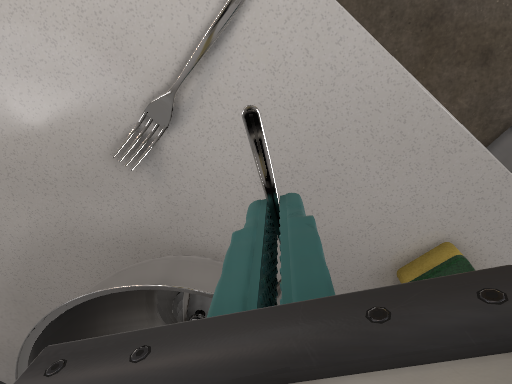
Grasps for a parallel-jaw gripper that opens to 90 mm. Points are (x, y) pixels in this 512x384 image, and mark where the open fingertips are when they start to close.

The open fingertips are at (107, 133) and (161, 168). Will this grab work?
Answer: Yes

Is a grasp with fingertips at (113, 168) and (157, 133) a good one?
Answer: No

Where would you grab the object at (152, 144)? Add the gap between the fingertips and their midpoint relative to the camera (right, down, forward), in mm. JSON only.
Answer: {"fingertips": [[116, 131], [157, 162]], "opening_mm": 46, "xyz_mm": [-112, -42, 307]}

